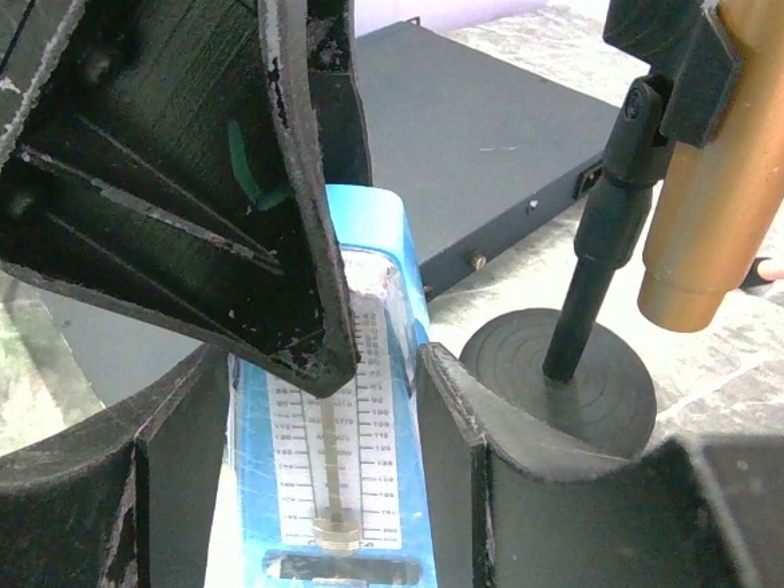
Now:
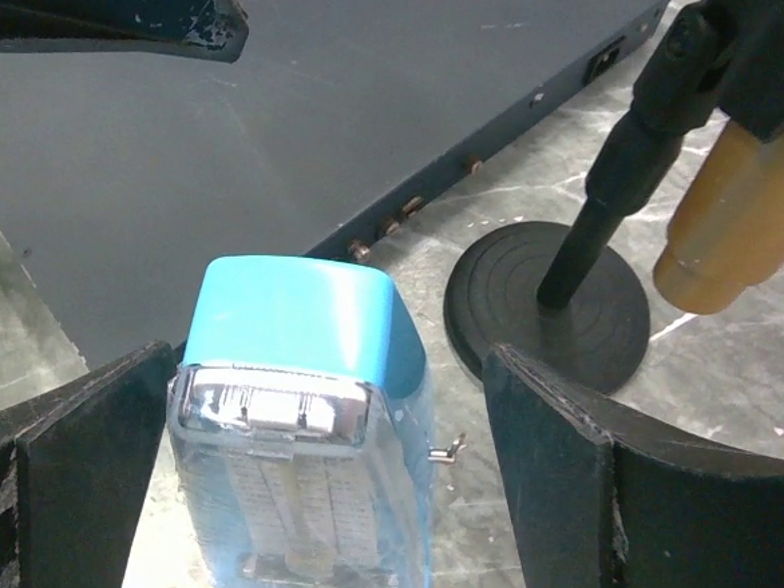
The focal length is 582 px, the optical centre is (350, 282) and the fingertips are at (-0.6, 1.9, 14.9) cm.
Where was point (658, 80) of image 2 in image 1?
[622, 139]
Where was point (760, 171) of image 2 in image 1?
[706, 176]
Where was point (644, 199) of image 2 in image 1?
[626, 252]
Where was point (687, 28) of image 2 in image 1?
[637, 95]
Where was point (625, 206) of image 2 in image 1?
[611, 259]
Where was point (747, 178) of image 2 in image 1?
[697, 185]
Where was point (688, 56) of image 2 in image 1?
[640, 117]
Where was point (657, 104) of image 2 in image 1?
[623, 161]
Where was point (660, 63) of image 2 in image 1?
[621, 126]
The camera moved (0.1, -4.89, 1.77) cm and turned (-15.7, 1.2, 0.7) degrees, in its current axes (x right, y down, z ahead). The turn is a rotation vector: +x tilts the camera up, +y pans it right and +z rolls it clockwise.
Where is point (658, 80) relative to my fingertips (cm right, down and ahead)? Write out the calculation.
Same point in image 1: (622, 139)
Lens distortion: small
Without the rotation = (622, 139) rotated by (15.7, -1.2, -0.7) degrees = (635, -49)
Shift in y = -49 − 80 = -129 px
Pixels from centre = -49 − 282 = -331 px
Depth = (focal length × move down − pixels from centre × move ahead) / shift = (582 × (-4.89) − (-331) × 1.77) / (-129) = (-2845.98 − (-585.87)) / (-129) = -2260.11 / (-129) = 17.5 cm
Right of the camera = (x − centre x) × depth / focal length = (658 − 350) × 17.5 / 582 = 9.3 cm
Down from the camera = (y − centre y) × depth / focal length = (80 − 282) × 17.5 / 582 = -6.1 cm
From the fingertips = (right, down, depth) − fingertips = (9.3, -6.1, 17.5) − (-0.6, 1.9, 14.9) = (9.9, -8.0, 2.6) cm
If I closed now, would that point be between the fingertips? no
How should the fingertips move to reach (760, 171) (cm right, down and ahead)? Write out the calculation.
Same point in image 1: (706, 176)
Lens distortion: small
Without the rotation = (706, 176) rotated by (15.7, -1.2, -0.7) degrees = (720, -4)
Shift in y = -4 − 171 = -175 px
Pixels from centre = -4 − 282 = -286 px
Depth = (focal length × move down − pixels from centre × move ahead) / shift = (582 × (-4.89) − (-286) × 1.77) / (-175) = (-2845.98 − (-506.22)) / (-175) = -2339.76 / (-175) = 13.4 cm
Right of the camera ≈ 9.6 cm
Down from the camera ≈ -2.6 cm
From the fingertips = (right, down, depth) − fingertips = (9.6, -2.6, 13.4) − (-0.6, 1.9, 14.9) = (10.2, -4.5, -1.5) cm
If I closed now, would that point be between the fingertips? no
